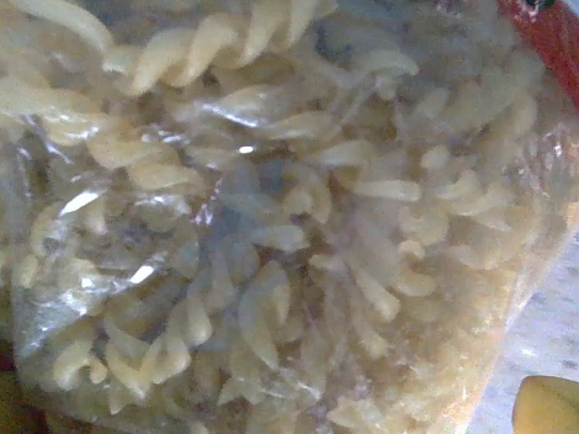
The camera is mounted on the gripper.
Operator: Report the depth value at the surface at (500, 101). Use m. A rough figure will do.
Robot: 0.09
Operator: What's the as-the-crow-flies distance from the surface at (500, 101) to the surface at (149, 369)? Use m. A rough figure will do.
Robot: 0.08
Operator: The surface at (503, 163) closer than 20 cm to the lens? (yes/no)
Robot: yes
